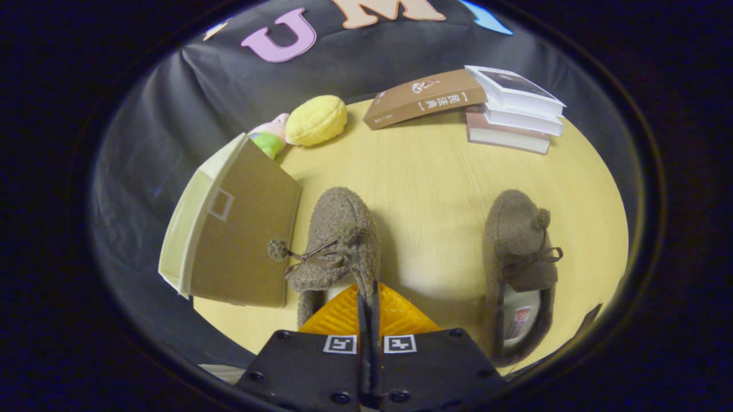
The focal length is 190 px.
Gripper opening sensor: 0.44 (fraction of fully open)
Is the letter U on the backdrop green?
No, the letter U is purple.

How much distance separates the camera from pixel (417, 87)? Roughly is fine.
Approx. 0.31 m

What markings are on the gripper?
Black and white square tags

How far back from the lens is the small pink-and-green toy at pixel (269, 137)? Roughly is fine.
Approx. 0.40 m

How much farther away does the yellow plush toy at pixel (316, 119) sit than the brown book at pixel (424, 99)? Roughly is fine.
Approx. 0.07 m

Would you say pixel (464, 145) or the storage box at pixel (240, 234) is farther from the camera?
Pixel (464, 145)

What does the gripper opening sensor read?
The gripper opening sensor reads 0.44 of fully open.

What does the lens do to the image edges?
Fisheye curve with dark corners

